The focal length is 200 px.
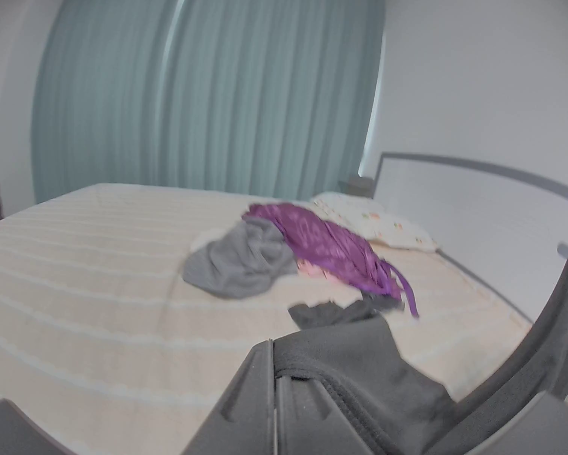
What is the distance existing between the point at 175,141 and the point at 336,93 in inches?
51.47

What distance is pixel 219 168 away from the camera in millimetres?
1443

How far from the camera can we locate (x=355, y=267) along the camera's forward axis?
432 mm

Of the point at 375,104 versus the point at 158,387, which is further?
the point at 375,104

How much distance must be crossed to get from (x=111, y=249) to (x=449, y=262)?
116.9 centimetres

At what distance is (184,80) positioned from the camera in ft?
3.818

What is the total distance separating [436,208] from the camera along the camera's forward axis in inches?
31.52

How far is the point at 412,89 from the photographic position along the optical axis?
38.68 inches

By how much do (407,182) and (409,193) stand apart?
0.073m

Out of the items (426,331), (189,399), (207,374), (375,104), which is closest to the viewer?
(189,399)

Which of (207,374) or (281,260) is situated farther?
(281,260)

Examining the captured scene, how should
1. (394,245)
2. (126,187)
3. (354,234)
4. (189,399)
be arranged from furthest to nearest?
(126,187), (394,245), (354,234), (189,399)

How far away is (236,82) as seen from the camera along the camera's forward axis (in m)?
1.240

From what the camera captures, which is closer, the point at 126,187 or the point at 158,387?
the point at 158,387

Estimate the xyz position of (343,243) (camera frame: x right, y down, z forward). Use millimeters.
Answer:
(142, 37, 454)

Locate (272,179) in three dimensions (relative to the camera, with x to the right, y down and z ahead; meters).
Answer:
(-0.093, -0.382, 1.534)

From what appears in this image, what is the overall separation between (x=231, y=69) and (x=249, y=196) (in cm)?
98.9

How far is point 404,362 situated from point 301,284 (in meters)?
0.242

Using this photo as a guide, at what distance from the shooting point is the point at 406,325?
316 mm

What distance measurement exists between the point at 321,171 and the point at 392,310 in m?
1.411

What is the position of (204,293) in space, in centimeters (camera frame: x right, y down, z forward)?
(-13.9, 11.3, 31.0)

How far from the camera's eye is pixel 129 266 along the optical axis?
0.326m

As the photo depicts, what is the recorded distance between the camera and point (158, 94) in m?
1.161
